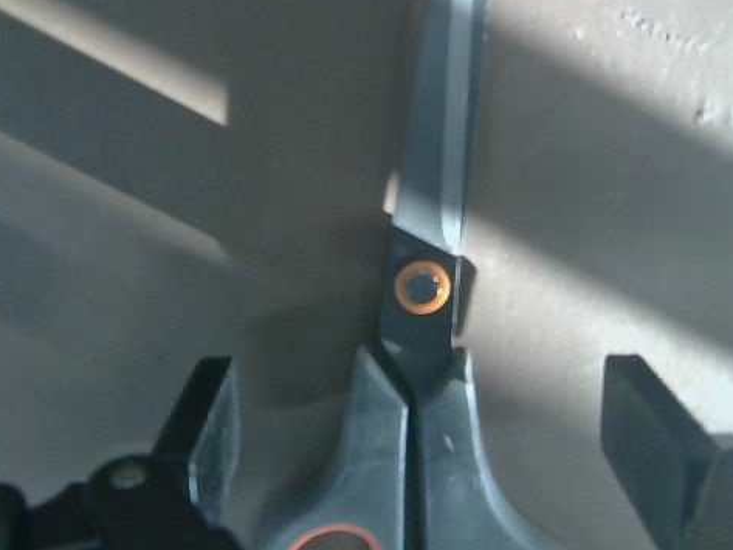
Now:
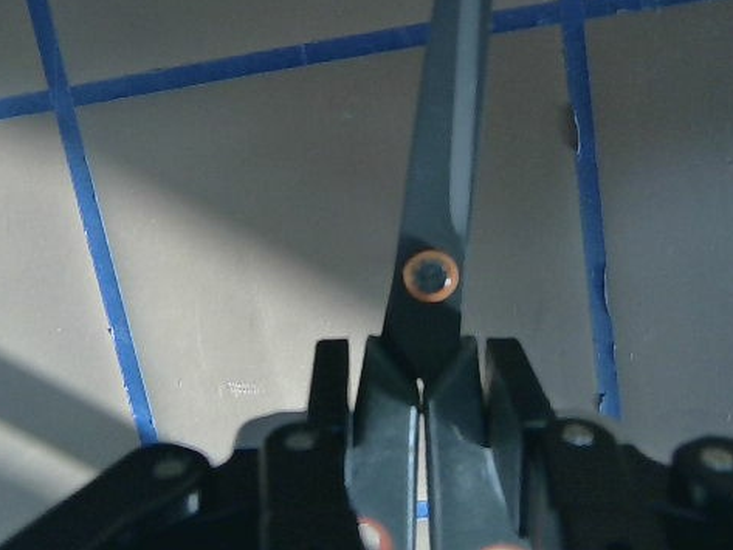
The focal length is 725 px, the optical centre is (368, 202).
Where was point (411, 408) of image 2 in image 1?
moved
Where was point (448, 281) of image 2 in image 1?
moved
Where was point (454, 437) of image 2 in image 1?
moved
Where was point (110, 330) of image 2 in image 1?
out of view
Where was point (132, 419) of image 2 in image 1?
out of view
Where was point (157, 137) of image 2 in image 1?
out of view
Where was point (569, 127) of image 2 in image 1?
out of view
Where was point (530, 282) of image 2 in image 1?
out of view
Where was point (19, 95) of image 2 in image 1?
out of view
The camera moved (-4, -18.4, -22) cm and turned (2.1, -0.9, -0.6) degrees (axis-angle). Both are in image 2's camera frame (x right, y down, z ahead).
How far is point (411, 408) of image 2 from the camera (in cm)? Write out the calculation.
Same point in image 1: it moved, so can't triangulate
Estimated depth ~ 14.0 cm
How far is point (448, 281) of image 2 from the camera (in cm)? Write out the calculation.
Same point in image 1: it moved, so can't triangulate
Estimated depth ~ 13.8 cm
